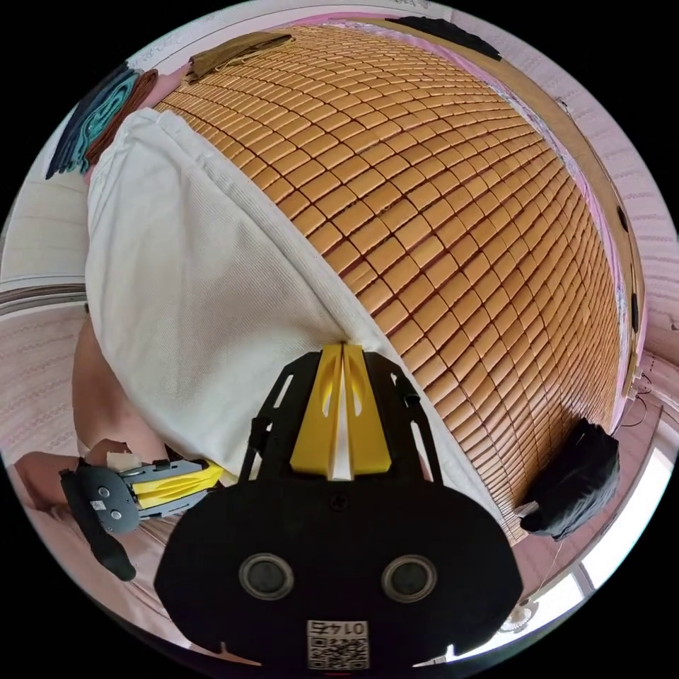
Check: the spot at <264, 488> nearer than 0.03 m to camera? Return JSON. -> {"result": false}
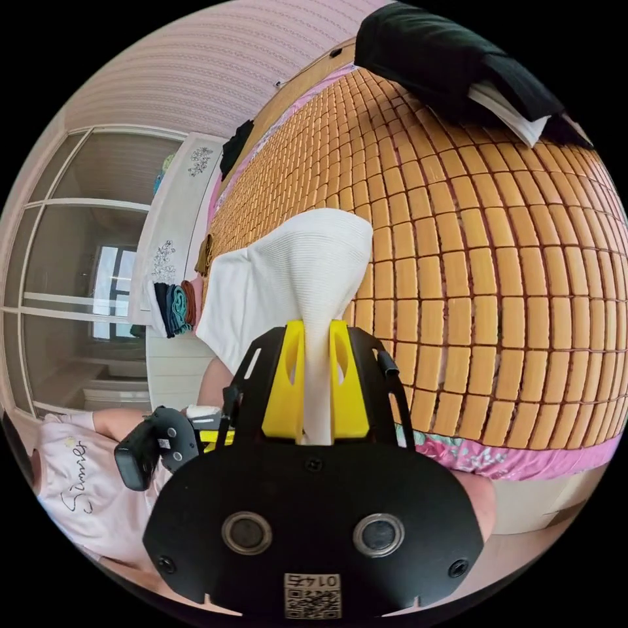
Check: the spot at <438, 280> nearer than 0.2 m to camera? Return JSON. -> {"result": true}
